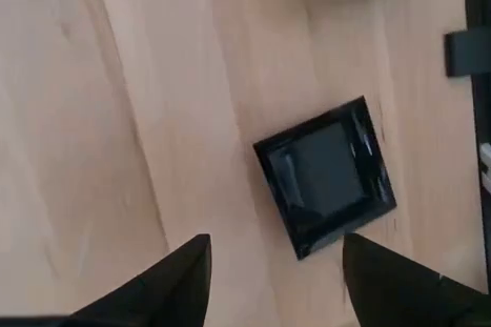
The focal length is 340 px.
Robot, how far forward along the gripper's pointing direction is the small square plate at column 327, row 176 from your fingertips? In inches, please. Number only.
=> 2.9
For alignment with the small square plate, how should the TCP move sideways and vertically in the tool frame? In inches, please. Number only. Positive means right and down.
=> 1.2, -0.1
